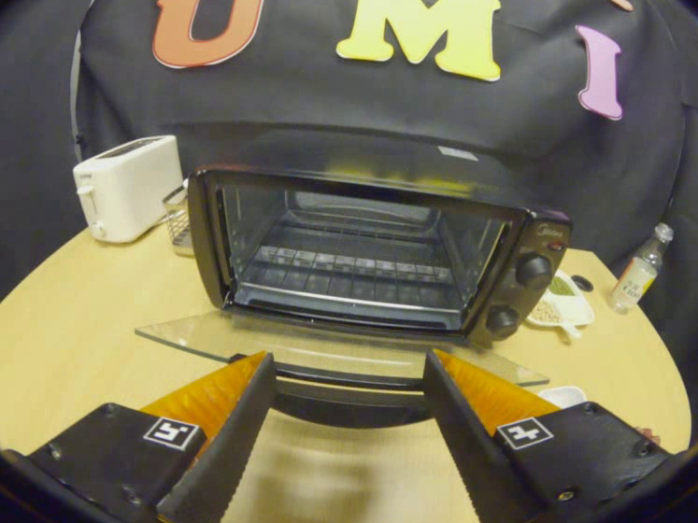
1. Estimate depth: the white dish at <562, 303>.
The white dish at <562, 303> sits about 37.1 cm away.
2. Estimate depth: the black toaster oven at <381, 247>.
The black toaster oven at <381, 247> sits about 41.0 cm away.
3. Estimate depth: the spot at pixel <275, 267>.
The spot at pixel <275, 267> sits about 34.2 cm away.
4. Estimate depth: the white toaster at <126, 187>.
The white toaster at <126, 187> sits about 36.1 cm away.
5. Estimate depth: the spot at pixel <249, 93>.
The spot at pixel <249, 93> sits about 48.9 cm away.
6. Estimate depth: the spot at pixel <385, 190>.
The spot at pixel <385, 190> sits about 21.1 cm away.
